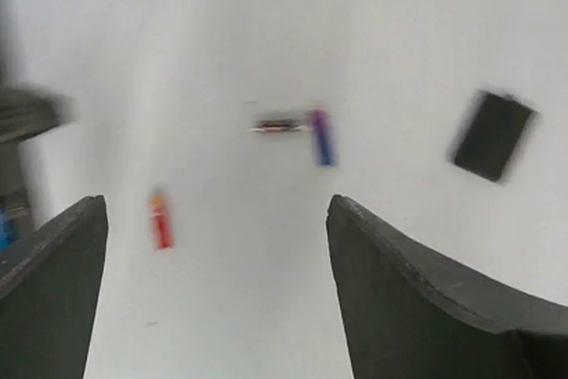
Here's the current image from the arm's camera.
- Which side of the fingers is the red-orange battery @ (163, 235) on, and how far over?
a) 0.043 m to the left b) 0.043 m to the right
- a) 0.043 m to the left
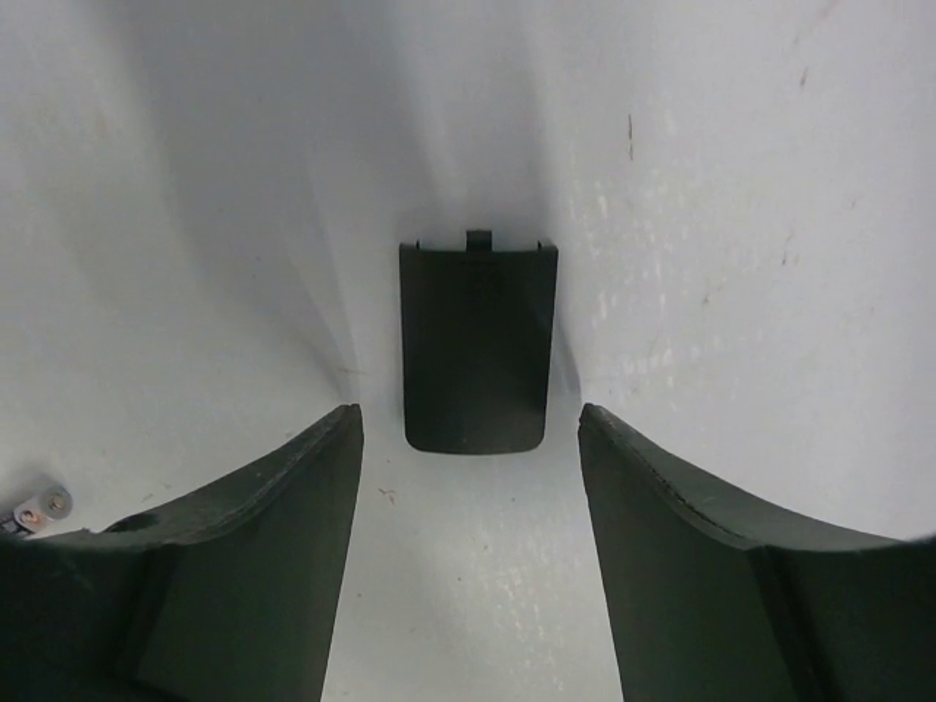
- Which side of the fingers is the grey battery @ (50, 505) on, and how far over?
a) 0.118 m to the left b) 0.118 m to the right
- a) 0.118 m to the left
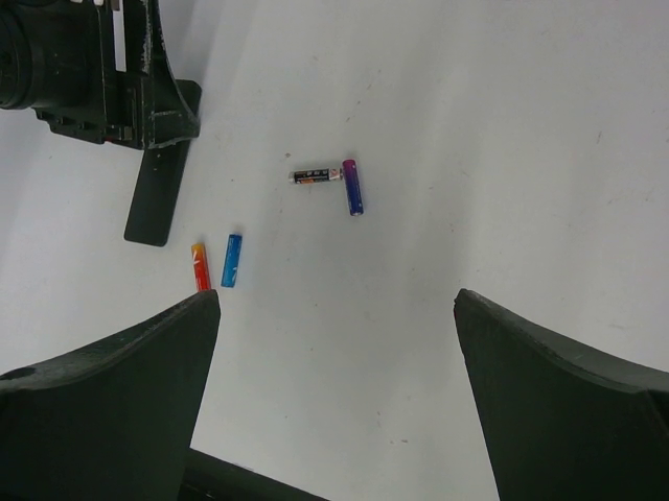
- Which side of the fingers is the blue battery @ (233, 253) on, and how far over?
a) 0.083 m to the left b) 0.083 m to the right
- a) 0.083 m to the left
